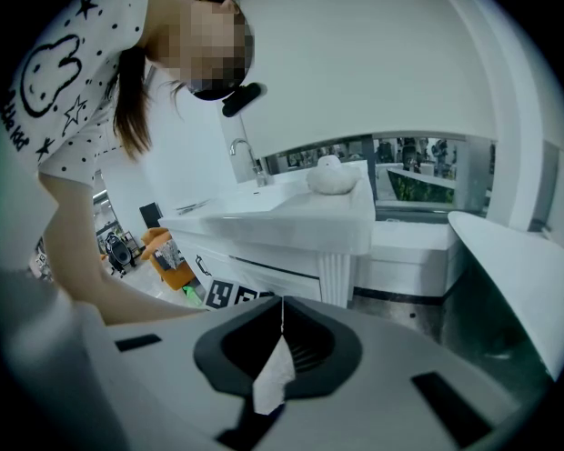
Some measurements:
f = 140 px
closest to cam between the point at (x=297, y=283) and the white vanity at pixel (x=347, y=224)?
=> The white vanity at pixel (x=347, y=224), by the look of it.
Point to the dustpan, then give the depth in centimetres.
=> I'd need a view that shows the dustpan, and this one doesn't.
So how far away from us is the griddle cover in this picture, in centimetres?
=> No griddle cover in view, so I can't say.
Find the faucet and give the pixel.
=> (x=260, y=178)
